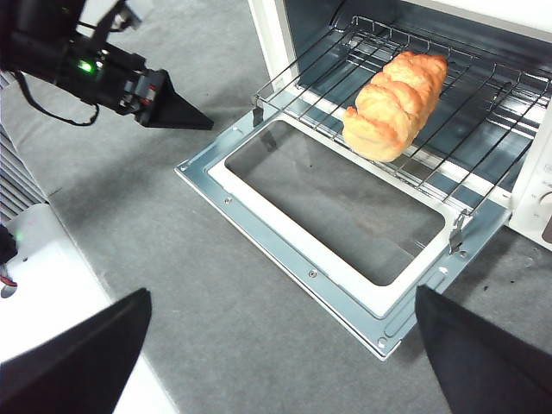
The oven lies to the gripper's right.
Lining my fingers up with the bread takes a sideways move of 92mm to the right.
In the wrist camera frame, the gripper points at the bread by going up.
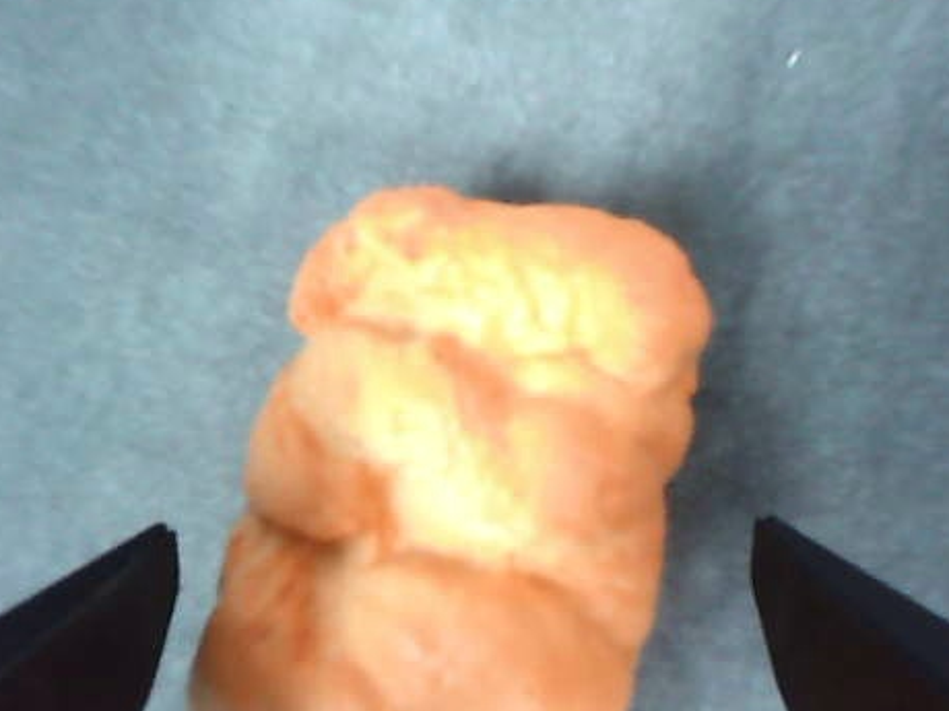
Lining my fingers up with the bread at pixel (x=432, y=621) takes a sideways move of 5mm to the left.
